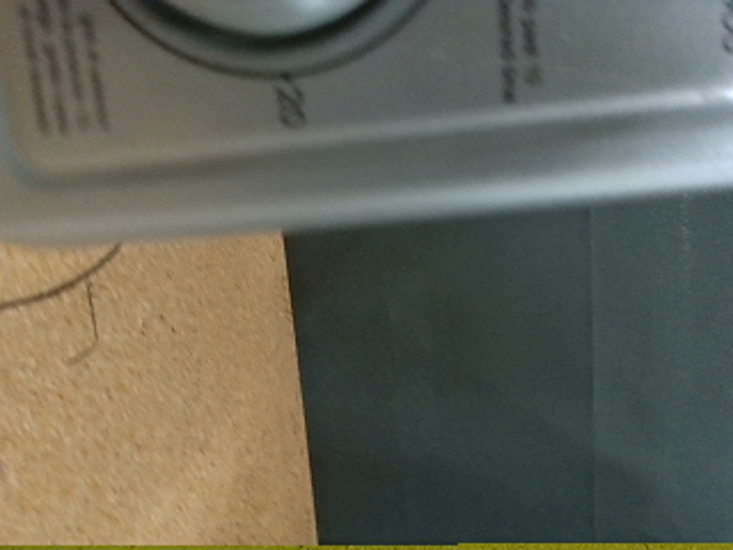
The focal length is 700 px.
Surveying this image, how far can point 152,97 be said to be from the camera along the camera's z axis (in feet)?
0.252

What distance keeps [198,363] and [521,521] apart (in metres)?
0.278

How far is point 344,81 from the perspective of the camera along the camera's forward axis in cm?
7.5

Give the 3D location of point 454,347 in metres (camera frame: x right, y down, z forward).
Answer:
(0.051, 0.049, 0.460)

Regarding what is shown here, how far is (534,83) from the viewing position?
75mm

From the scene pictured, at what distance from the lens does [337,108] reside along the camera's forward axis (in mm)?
76

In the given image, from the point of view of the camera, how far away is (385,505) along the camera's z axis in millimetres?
501

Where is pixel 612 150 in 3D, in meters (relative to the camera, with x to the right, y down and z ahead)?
(0.025, -0.013, 0.076)

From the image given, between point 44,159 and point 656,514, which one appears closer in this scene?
point 44,159

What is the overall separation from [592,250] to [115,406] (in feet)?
0.949

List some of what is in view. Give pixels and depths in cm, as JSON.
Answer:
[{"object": "grey panel", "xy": [459, 115], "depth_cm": 7.5}]

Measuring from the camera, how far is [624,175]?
0.076 metres

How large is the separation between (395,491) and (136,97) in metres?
0.456

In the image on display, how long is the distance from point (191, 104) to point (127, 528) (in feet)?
0.731

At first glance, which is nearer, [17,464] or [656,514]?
[17,464]

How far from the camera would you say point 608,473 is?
0.465 metres

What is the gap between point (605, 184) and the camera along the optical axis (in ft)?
0.252

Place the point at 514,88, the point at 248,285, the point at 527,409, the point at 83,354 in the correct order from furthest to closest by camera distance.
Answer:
the point at 527,409, the point at 248,285, the point at 83,354, the point at 514,88
